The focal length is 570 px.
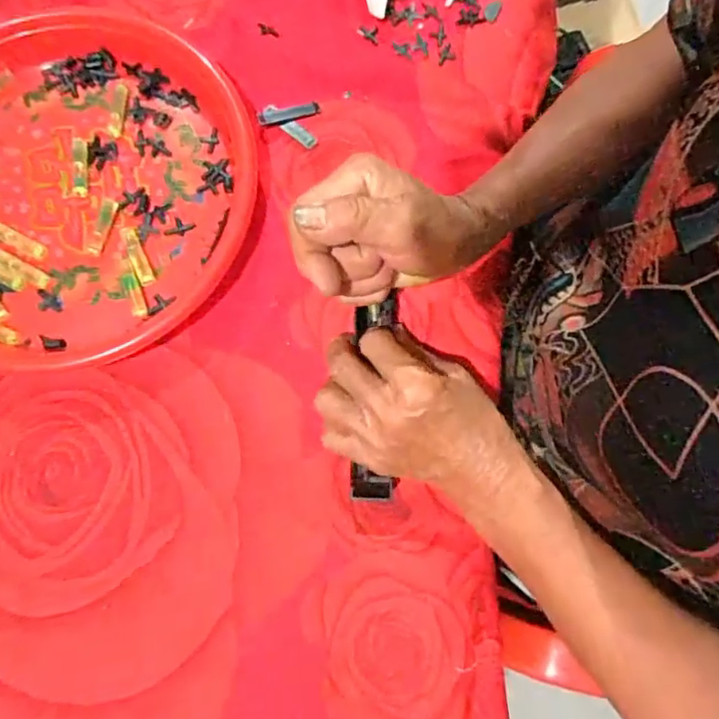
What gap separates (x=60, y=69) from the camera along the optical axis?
40.7 centimetres

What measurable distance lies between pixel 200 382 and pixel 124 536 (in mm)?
101

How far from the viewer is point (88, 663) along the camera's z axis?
0.33 metres

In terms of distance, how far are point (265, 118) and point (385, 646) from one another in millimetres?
351

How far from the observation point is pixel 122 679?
1.084ft

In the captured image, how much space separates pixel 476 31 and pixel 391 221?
249 mm

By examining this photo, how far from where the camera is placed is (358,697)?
334 millimetres

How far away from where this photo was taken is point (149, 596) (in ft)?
1.12

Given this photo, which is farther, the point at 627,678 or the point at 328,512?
the point at 328,512

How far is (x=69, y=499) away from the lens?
0.35 meters

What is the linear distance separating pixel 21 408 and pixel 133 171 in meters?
0.17

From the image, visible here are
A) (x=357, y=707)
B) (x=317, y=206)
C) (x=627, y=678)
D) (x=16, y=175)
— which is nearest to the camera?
(x=317, y=206)

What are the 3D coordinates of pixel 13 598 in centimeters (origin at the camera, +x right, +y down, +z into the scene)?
(-20.1, 13.8, 33.8)

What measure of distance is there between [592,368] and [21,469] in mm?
340

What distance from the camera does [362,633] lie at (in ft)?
1.12

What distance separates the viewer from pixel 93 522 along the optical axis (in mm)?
349

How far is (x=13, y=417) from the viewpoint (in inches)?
14.38

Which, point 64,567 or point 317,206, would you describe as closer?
point 317,206

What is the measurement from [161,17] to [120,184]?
141 millimetres

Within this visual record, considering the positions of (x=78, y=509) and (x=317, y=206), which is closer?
(x=317, y=206)

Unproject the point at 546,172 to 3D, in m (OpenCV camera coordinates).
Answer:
(0.104, -0.105, 0.317)

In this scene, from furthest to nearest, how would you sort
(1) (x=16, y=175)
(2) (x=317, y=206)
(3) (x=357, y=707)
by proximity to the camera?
(1) (x=16, y=175), (3) (x=357, y=707), (2) (x=317, y=206)

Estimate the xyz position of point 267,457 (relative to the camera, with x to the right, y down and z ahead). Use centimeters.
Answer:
(-5.8, 6.1, 36.4)
